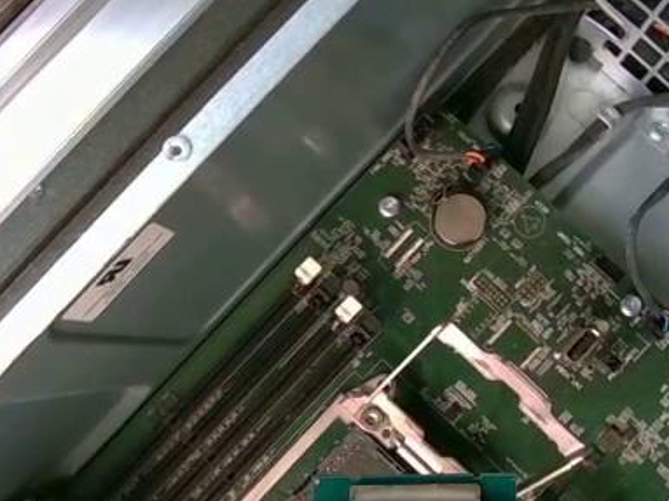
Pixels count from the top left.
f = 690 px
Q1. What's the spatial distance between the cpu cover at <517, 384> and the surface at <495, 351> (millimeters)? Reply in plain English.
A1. The distance separating the cpu cover at <517, 384> and the surface at <495, 351> is roughly 15 mm.

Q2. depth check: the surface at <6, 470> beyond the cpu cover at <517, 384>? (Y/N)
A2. N

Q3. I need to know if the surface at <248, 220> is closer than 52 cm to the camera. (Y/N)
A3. Y

